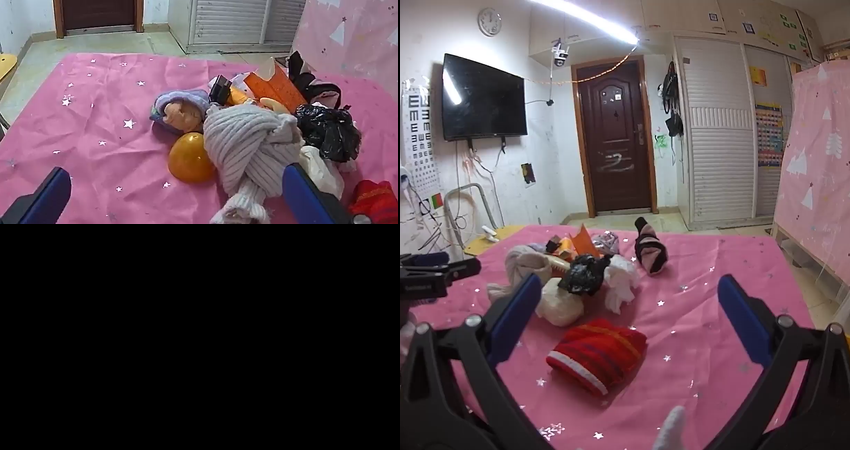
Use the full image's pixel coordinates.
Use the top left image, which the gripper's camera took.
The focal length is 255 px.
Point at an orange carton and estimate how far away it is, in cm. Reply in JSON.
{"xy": [277, 86], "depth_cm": 24.1}
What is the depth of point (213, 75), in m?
0.358
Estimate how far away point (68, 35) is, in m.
2.426
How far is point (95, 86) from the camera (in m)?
0.312
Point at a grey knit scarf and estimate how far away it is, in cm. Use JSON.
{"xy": [250, 159], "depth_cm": 16.5}
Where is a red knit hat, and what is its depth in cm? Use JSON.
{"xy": [376, 202], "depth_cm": 15.8}
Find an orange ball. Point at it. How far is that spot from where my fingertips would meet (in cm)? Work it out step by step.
Where the fingertips would meet: at (173, 163), depth ≈ 13.1 cm
Orange ball: at (192, 157), depth ≈ 20.1 cm
Ahead = object depth − fingertip depth = 20.1 − 13.1 = 7.0 cm
Right of the fingertips ≈ 1.4 cm
Down from the fingertips ≈ 1.3 cm
Distance = √(ahead² + right² + down²) = √(7.0² + 1.4² + 1.3²) = 7.3 cm
